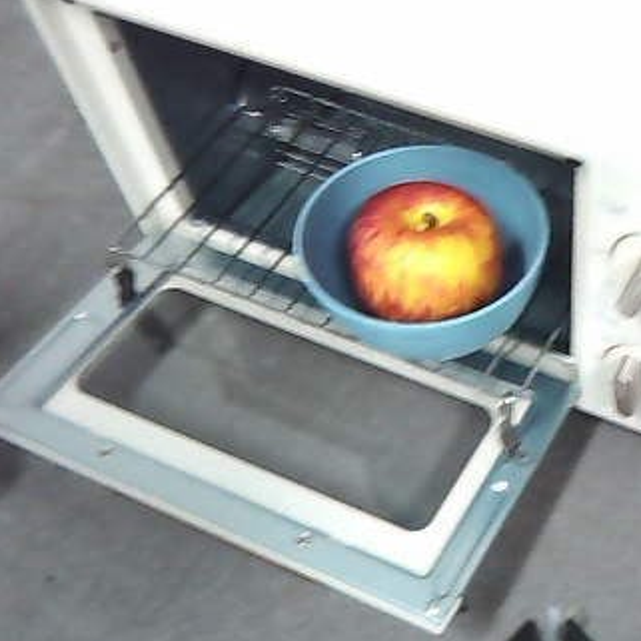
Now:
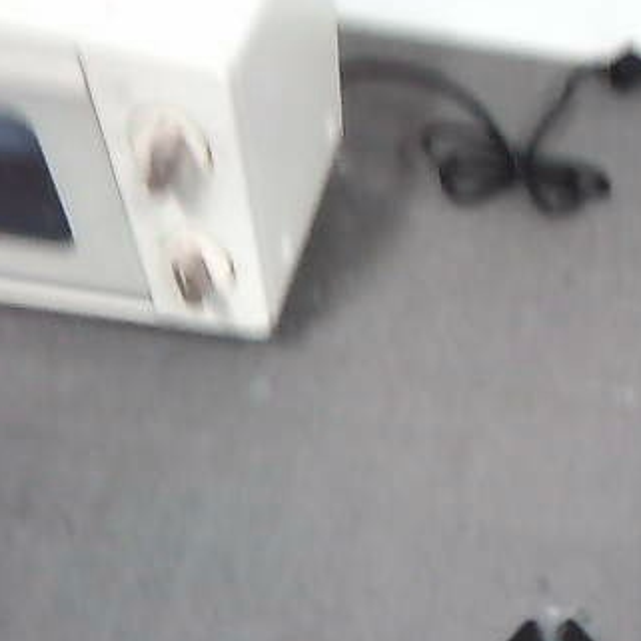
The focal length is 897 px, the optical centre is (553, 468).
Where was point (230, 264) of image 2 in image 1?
out of view
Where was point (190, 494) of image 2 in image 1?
[574, 601]
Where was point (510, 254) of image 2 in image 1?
out of view
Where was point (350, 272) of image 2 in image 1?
out of view
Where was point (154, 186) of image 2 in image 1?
[625, 311]
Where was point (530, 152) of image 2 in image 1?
out of view
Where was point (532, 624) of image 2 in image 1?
on the gripper
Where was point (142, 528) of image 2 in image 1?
hidden
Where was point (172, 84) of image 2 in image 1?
out of view
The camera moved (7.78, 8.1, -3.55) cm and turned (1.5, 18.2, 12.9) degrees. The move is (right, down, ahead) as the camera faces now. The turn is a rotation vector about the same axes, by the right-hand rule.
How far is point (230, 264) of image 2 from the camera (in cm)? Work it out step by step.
In image 1: out of view, so can't triangulate
Depth by eye ≈ 48.3 cm
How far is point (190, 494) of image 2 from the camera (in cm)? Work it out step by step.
In image 1: (574, 601)
Lens distortion: small
Corrected for the turn = (574, 601) rotated by (-1.5, -18.2, -12.9) degrees = (317, 655)
Disparity in y = 655 − 494 = 161 px
Pixels from centre = 655 − 468 = 187 px
Depth = (focal length × move down − pixels from centre × move ahead) / disparity = (897 × 8.1 − 187 × (-3.55)) / 161 = (7265.7 − (-663.85)) / 161 = 7929.55 / 161 = 49.3 cm
